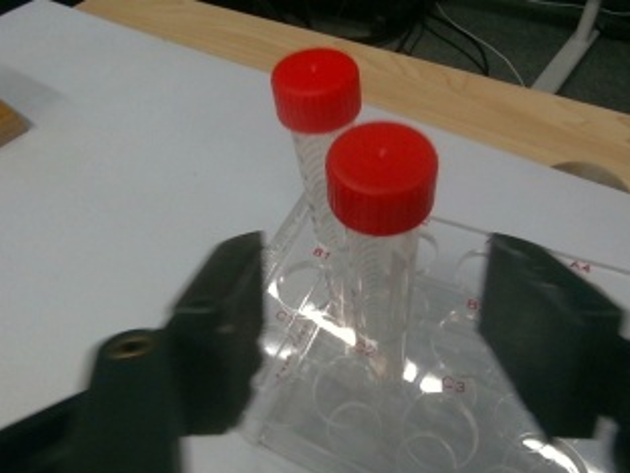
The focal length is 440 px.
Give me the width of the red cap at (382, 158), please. roughly 19 mm
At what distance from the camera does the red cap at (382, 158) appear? It's roughly 78 mm from the lens.
